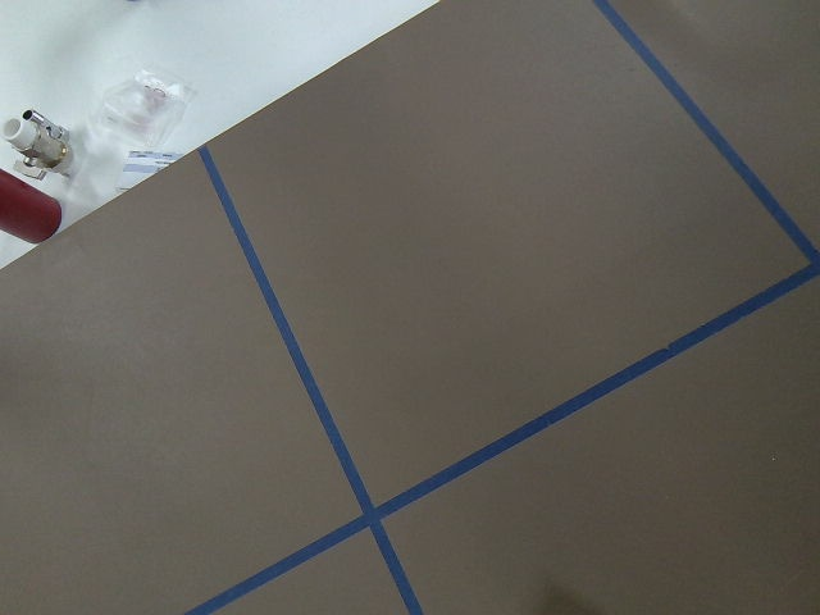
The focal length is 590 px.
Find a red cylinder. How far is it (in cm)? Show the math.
Position in the image: (26, 212)
Endpoints: (11, 235), (34, 188)
Size in the image = sqrt((34 - 11)^2 + (235 - 188)^2) = 52 px
Actual size: about 6.1 cm
Distance from the camera = focal length * actual size / size in the image = 590 * 6.1 / 52 = 69.2 cm
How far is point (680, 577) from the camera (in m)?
0.425
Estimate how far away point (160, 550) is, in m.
0.511
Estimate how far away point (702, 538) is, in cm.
42.8
